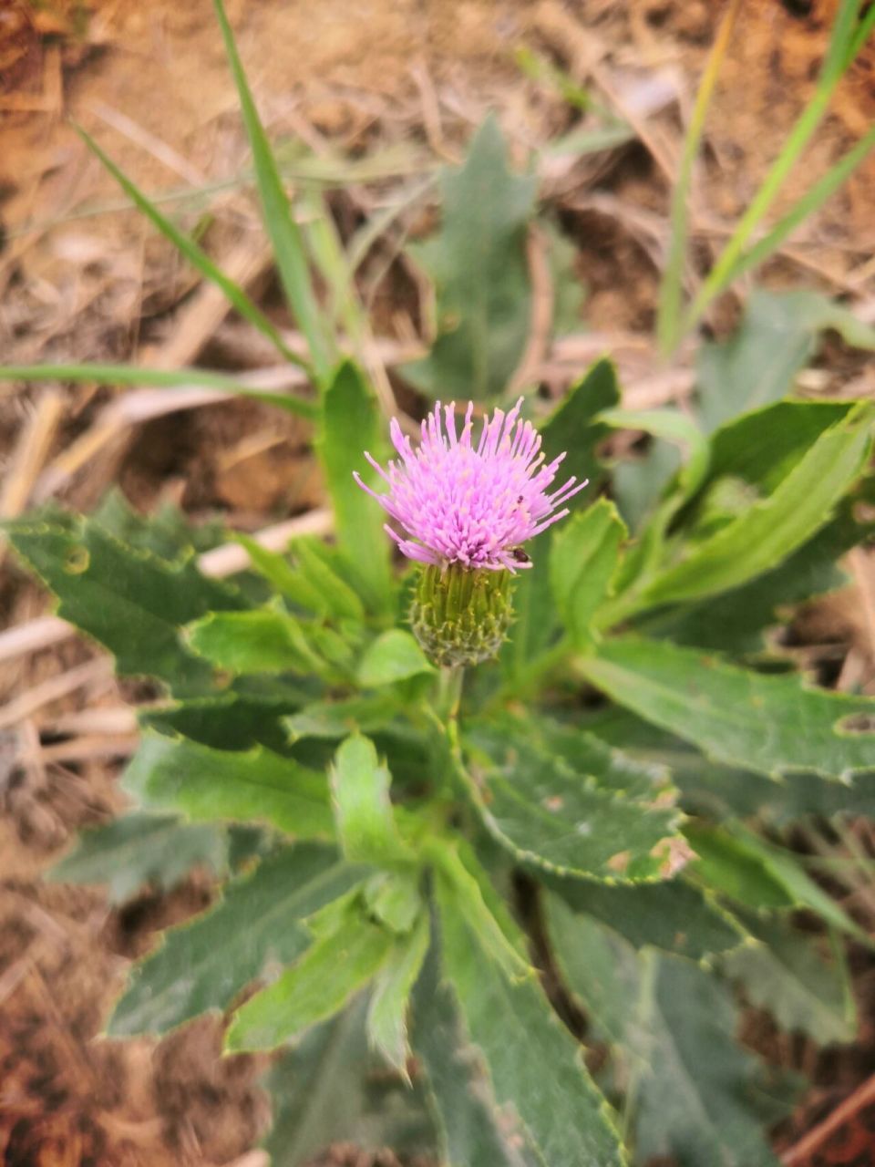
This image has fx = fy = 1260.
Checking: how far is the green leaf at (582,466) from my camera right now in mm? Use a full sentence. The green leaf at (582,466) is at a depth of 172 millimetres.
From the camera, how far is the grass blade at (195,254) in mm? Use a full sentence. The camera is separated from the grass blade at (195,254) by 171 millimetres.
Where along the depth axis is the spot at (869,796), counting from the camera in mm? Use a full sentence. Looking through the camera, the spot at (869,796) is about 175 millimetres away.
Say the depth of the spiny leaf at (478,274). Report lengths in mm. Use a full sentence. The picture puts the spiny leaf at (478,274) at a depth of 201 millimetres.
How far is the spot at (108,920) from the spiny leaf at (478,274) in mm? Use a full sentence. The distance separating the spot at (108,920) and the spiny leaf at (478,274) is roughly 123 millimetres.
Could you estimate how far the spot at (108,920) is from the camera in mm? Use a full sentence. The spot at (108,920) appears at a camera distance of 210 millimetres.
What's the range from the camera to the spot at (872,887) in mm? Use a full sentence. The z-distance from the camera to the spot at (872,887) is 205 millimetres.
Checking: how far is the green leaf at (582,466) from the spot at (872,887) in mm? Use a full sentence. The actual distance between the green leaf at (582,466) and the spot at (872,887) is close to 89 millimetres.
